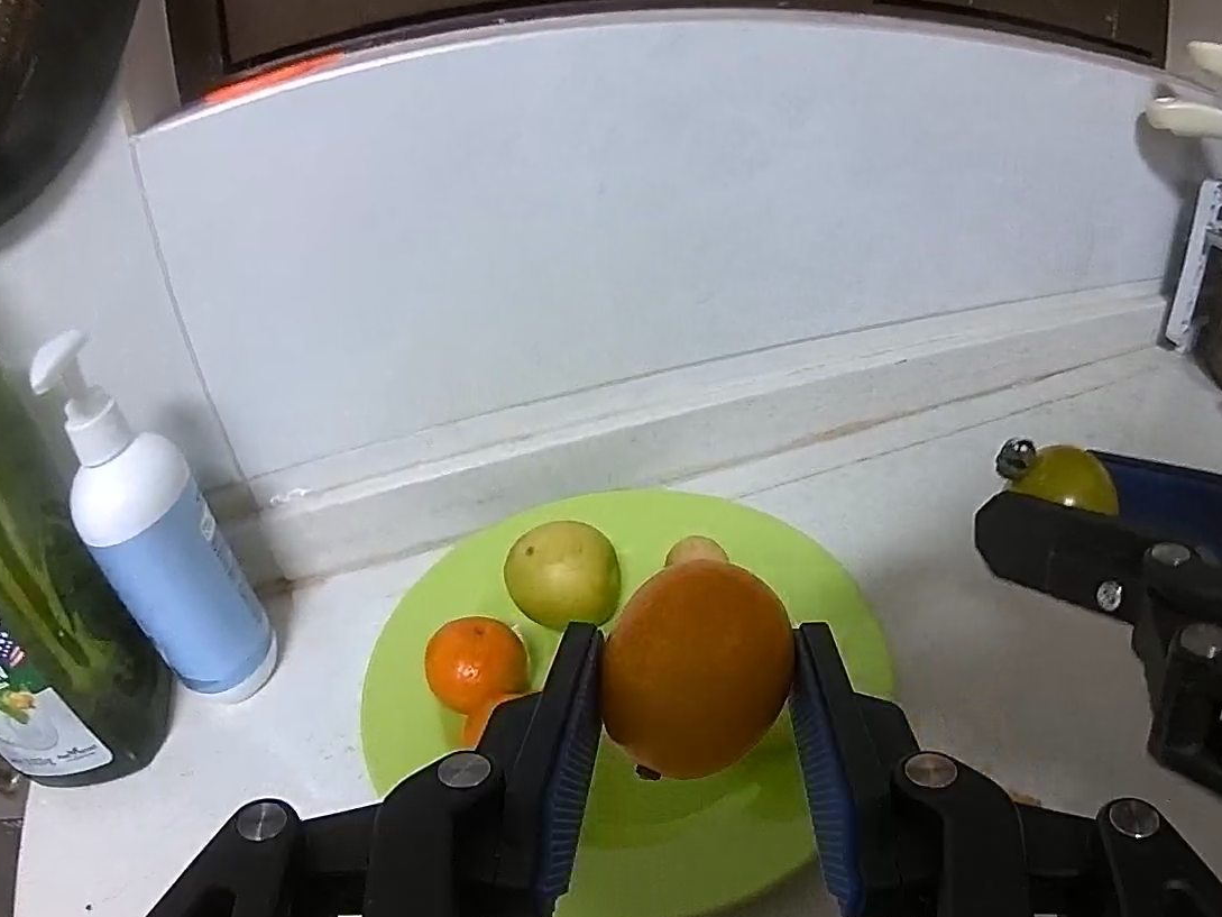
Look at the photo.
- Depth comparison between the green plate and the round orange: which is farther?
- The green plate.
- To pick up the round orange, how wide is it across, in centimeters?
- About 3.1 centimeters.
